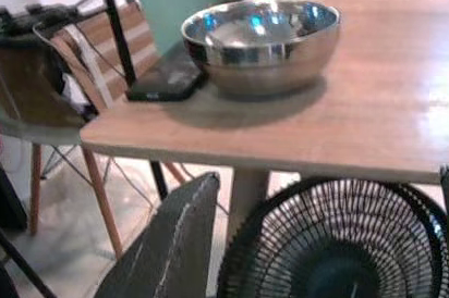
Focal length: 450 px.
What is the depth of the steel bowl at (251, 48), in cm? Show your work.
Real span ≈ 14.5 cm
Edges: (186, 48), (334, 48)
Span in the image = 334 − 186 = 148 px
Distance from the camera = focal length × real span ÷ span in the image = 450 × 14.5 ÷ 148 = 44.1 cm
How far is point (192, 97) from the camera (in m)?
0.470
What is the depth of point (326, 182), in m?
0.578
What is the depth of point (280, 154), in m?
0.369
